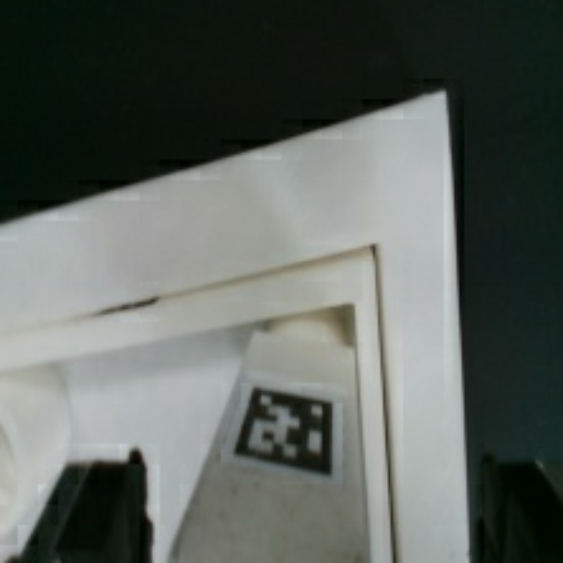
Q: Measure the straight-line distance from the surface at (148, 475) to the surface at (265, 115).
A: about 9.7 centimeters
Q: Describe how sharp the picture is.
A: The picture is rather soft and low in detail, with blurry edges.
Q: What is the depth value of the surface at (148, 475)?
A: about 16.9 centimeters
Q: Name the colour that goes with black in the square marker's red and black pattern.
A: White
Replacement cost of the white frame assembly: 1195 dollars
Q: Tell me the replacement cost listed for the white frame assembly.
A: The listed replacement cost is 1195 dollars.
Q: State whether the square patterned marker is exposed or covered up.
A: The marker is exposed, with its whole pattern in view.
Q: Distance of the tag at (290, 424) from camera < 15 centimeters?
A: yes
